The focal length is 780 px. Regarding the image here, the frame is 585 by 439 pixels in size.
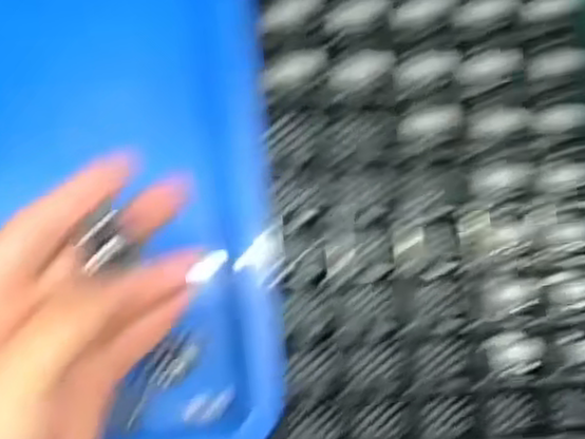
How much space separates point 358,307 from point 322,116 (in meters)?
0.109

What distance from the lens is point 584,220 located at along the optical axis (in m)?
0.439

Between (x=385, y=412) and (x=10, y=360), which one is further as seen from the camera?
(x=385, y=412)

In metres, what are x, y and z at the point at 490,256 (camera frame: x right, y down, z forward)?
(0.109, 0.021, 0.427)

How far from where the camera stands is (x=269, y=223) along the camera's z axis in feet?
1.361

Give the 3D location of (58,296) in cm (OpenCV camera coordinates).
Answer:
(-9.3, 3.1, 31.0)

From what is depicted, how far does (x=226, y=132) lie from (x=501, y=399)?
0.707 ft

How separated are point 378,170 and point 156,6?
0.152 meters

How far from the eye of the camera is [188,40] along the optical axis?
436 millimetres

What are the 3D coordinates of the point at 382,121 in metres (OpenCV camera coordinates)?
(0.051, -0.055, 0.446)

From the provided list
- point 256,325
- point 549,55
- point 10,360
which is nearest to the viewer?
point 10,360

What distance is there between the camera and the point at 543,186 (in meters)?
0.437

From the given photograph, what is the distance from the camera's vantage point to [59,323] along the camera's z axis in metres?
0.302

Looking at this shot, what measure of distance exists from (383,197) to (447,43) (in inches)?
3.64

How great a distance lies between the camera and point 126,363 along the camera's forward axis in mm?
322

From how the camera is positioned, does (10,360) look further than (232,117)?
No

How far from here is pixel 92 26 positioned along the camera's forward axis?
0.448 m

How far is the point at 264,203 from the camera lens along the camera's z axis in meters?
0.419

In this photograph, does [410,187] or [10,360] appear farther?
[410,187]

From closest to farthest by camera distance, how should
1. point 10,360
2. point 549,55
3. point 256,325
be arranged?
point 10,360, point 256,325, point 549,55

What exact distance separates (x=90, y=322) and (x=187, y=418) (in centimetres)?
12.8

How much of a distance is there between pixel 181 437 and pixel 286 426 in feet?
0.194

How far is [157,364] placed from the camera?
41.8 cm
